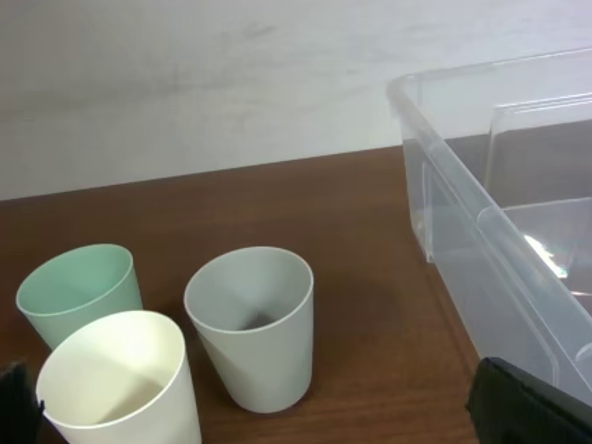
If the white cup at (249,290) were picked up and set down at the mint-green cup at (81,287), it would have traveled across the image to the left.
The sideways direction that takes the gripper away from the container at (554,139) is left.
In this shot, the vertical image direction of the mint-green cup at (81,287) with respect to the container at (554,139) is down.
